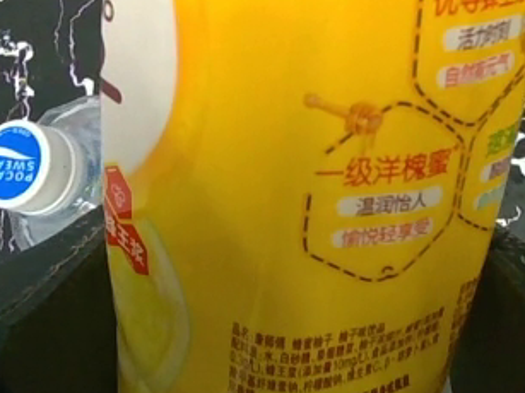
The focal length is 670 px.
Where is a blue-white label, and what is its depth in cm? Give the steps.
Position in the image: (12, 152)
Edge pixels: (10, 127), (10, 199)
Size in pixels = 199 - 127 = 72 px
Real size ≈ 2.4 cm
Distance from the camera = focal length × real size / size in pixels = 670 × 2.4 / 72 = 22.3 cm
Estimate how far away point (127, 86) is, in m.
0.079
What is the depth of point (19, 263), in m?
0.099
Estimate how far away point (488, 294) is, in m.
0.105
